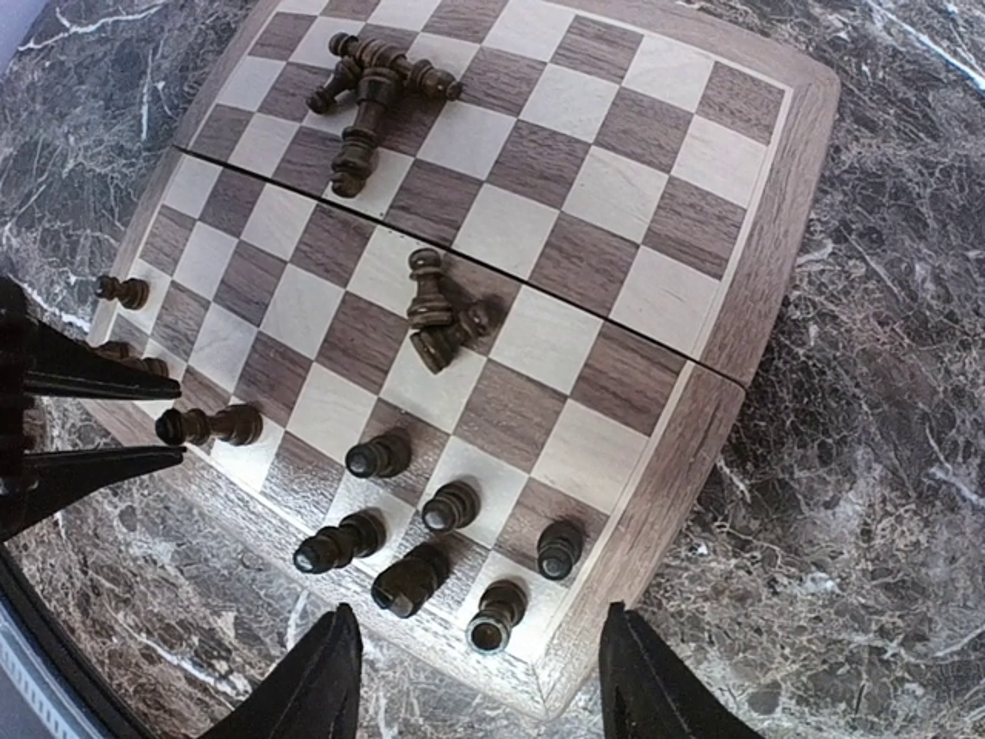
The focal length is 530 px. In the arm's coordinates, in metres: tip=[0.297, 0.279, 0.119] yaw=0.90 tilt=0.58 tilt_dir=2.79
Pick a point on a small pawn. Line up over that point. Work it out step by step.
Small pawn: at (360, 531)
Going straight down, the gripper lands at: (528, 545)
Offset right in the image ≈ -0.056 m
Offset up in the image ≈ 0.004 m
Image right, in the arm's axes = (cos(yaw), sin(yaw)) = (cos(0.90), sin(0.90)) = (0.622, 0.783)
Image up, in the arm's axes = (-sin(yaw), cos(yaw)) = (-0.783, 0.622)
Move = offset right · image right + offset up · image up = -0.056 · (0.622, 0.783) + 0.004 · (-0.783, 0.622) = (-0.038, -0.041) m
Target = tip + move = (0.297, 0.279) + (-0.038, -0.041) = (0.259, 0.238) m
Distance to move = √((-0.038)² + (-0.041)²) = 0.056 m
Lined up before moving (within 0.02 m)? 0.056 ≥ 0.02, so no
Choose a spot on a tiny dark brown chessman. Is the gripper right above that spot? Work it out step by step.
Tiny dark brown chessman: at (237, 424)
Going straight down, the gripper lands at: (528, 545)
Offset right in the image ≈ -0.109 m
Offset up in the image ≈ 0.041 m
Image right, in the arm's axes = (cos(yaw), sin(yaw)) = (cos(0.90), sin(0.90)) = (0.622, 0.783)
Image up, in the arm's axes = (-sin(yaw), cos(yaw)) = (-0.783, 0.622)
Move = offset right · image right + offset up · image up = -0.109 · (0.622, 0.783) + 0.041 · (-0.783, 0.622) = (-0.100, -0.060) m
Target = tip + move = (0.297, 0.279) + (-0.100, -0.060) = (0.197, 0.219) m
Distance to move = √((-0.100)² + (-0.060)²) = 0.117 m
Lined up (within 0.02 m)? 0.117 ≥ 0.02, so no
